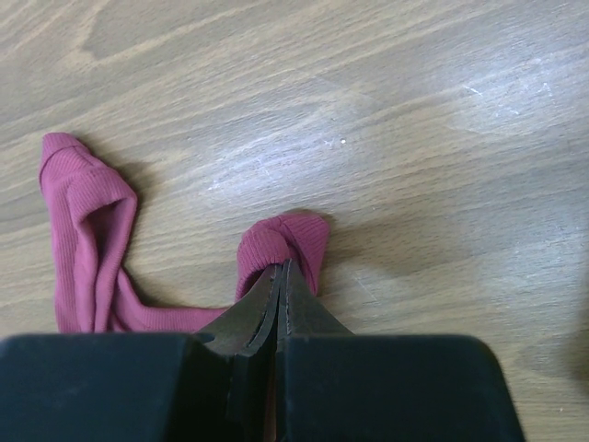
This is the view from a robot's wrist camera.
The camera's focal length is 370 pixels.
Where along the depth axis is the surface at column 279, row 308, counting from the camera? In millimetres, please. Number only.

95

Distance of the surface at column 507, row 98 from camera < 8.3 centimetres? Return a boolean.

false

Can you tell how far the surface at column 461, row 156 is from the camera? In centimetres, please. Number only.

15.4

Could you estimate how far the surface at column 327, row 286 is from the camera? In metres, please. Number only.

0.189

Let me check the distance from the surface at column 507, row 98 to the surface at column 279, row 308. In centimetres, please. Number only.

12.5

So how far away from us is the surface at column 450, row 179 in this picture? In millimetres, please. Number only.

158

